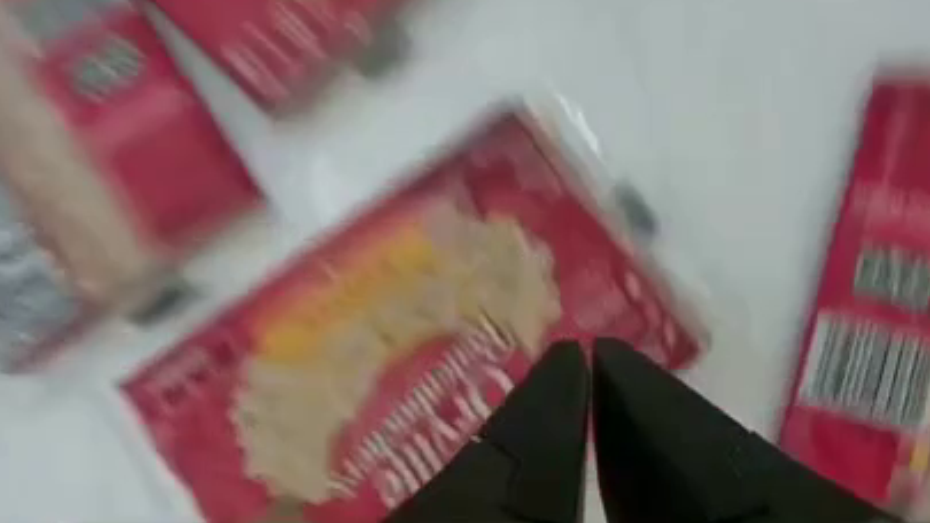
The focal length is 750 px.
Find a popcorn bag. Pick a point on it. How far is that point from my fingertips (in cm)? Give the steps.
Where the fingertips would meet: pixel (598, 369), depth ~ 11.0 cm
Popcorn bag: pixel (318, 402), depth ~ 23.4 cm
Forward = object depth - fingertip depth = 23.4 - 11.0 = 12.4 cm
Right of the fingertips ~ -7.7 cm
Down from the fingertips ~ 3.2 cm
Distance = sqrt(forward**2 + right**2 + down**2) = sqrt(12.4**2 + (-7.7)**2 + 3.2**2) = 14.9 cm
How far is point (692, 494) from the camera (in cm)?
6.3
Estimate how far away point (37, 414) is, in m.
0.248
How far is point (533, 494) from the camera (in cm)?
6.0
